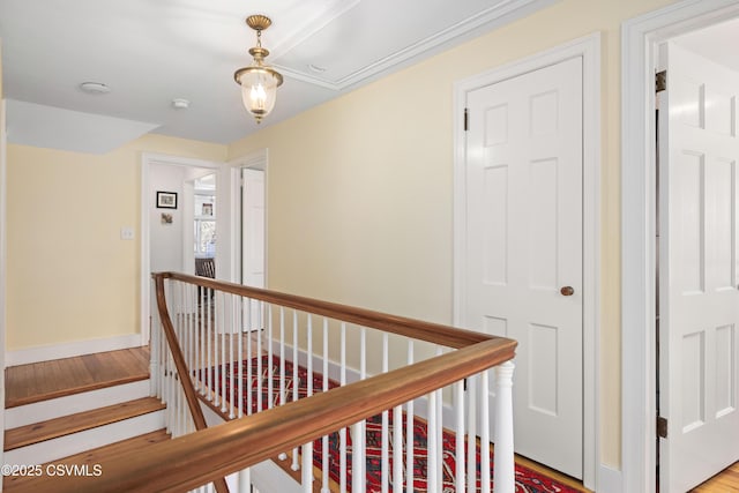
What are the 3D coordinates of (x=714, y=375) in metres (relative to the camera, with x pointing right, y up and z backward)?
(1.72, -0.65, -2.04)

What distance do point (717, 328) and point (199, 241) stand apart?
338 inches

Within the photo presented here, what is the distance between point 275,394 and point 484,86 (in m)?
2.47

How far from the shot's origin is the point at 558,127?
6.56ft

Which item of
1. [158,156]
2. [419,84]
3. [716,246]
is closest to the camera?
[716,246]

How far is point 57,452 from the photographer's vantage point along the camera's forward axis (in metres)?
2.69

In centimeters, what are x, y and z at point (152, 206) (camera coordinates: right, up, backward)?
(-310, 58, -583)

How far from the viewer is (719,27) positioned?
1.85 metres

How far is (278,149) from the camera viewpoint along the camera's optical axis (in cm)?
405

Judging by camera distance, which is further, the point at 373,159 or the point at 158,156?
the point at 158,156

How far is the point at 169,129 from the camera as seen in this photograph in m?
4.19

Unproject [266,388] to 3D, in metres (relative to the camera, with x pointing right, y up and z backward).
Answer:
(-0.80, -1.11, -3.17)

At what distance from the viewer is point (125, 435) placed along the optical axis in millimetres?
2961

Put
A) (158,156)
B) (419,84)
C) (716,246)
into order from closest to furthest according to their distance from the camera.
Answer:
(716,246) < (419,84) < (158,156)

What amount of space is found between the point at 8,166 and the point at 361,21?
342 centimetres

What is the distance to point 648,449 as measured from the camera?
173 cm

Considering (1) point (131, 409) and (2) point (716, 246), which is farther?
(1) point (131, 409)

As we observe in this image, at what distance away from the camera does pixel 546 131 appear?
6.70 feet

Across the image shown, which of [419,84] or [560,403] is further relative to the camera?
[419,84]

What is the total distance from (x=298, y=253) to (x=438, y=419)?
9.71 feet

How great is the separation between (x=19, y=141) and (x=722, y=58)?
5111 mm

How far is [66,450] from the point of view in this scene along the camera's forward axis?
2.72 meters

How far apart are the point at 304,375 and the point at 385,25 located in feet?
8.83
